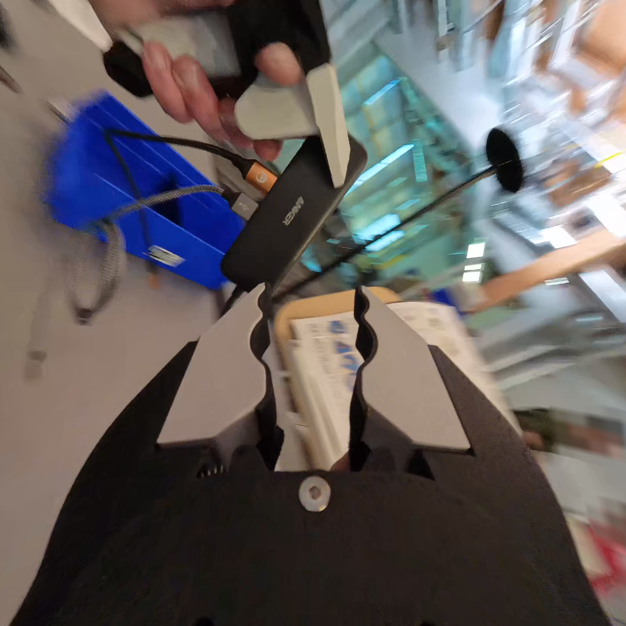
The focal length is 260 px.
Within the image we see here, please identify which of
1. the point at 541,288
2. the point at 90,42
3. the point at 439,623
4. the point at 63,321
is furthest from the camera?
the point at 541,288

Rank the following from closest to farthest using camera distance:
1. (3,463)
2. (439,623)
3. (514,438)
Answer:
(439,623), (514,438), (3,463)

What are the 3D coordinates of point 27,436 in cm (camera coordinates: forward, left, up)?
(23.0, 25.0, -10.8)

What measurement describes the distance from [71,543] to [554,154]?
4.060m

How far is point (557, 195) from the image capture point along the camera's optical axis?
2994 millimetres

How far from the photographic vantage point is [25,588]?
193mm

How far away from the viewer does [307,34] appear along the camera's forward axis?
0.130 meters

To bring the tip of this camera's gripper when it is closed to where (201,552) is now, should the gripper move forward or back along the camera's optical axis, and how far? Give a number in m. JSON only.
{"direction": "back", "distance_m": 0.110}

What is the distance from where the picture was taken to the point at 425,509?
0.156 feet

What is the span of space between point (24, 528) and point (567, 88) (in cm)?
410.7

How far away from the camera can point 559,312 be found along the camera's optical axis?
3.145 m

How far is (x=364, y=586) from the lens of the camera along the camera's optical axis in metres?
0.039

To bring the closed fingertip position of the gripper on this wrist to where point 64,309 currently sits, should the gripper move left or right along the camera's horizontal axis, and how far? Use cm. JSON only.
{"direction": "left", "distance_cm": 28.5}

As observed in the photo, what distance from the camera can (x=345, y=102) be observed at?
4.811 m

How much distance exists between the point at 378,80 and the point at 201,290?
6.171 m

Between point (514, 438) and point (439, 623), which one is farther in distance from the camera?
point (514, 438)

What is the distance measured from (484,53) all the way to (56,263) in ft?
14.922

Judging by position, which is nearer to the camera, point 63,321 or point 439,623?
point 439,623

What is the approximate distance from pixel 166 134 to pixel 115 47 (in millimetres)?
863

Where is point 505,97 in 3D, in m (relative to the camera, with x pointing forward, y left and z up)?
(2.552, -1.874, 2.096)

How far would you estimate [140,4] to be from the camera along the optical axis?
0.145 m

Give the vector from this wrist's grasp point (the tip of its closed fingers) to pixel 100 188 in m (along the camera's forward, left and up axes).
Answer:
(0.159, 0.252, 0.132)

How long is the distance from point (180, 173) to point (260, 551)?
0.624 m

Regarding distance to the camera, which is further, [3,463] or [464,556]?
[3,463]

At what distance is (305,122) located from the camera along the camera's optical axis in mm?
148

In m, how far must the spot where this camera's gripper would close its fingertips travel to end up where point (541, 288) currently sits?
4.243

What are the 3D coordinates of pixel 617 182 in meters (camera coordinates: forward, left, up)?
(1.937, -2.247, 0.961)
